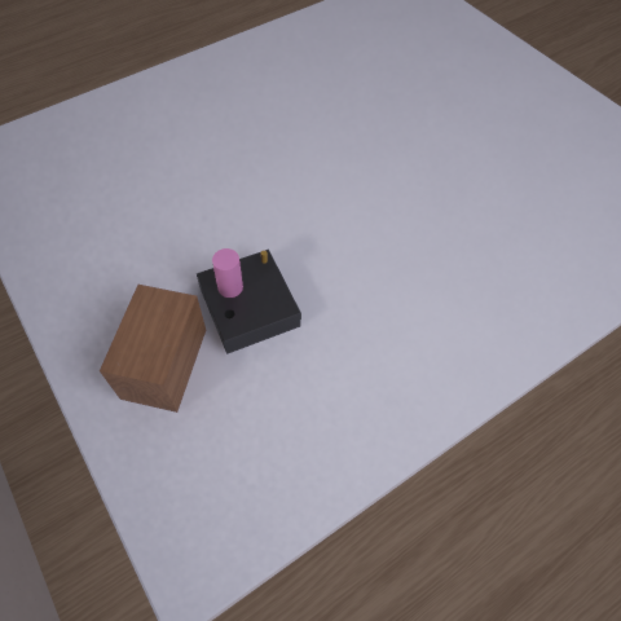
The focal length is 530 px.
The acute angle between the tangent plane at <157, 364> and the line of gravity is 90°.
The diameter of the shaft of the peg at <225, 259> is 1.0 in.
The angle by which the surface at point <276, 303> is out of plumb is 90°.
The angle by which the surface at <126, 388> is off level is 90°.
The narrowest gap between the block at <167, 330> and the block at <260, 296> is 0.4 in.
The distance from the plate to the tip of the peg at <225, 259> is 1.8 in.
